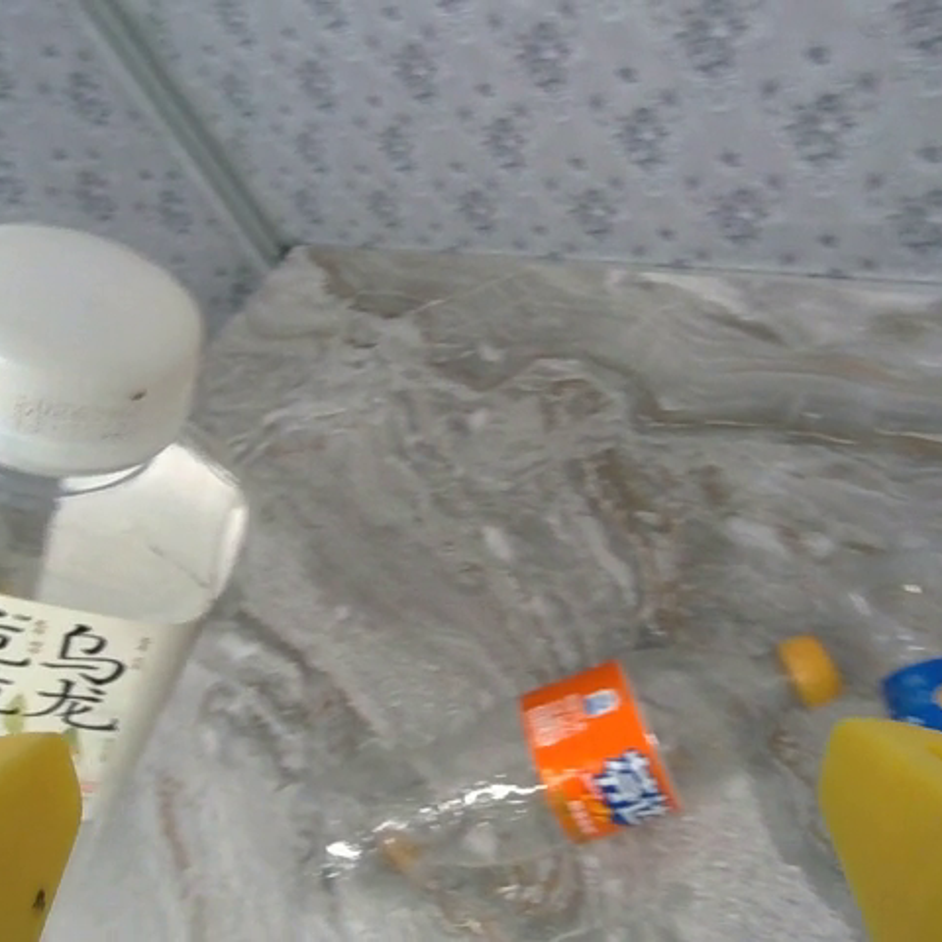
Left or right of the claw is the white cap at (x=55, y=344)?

left

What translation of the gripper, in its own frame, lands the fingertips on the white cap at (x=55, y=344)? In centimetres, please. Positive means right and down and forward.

(-5.6, -4.2, 3.8)

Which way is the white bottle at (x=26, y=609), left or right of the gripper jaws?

left

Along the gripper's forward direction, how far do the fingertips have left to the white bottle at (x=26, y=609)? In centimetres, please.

4.0

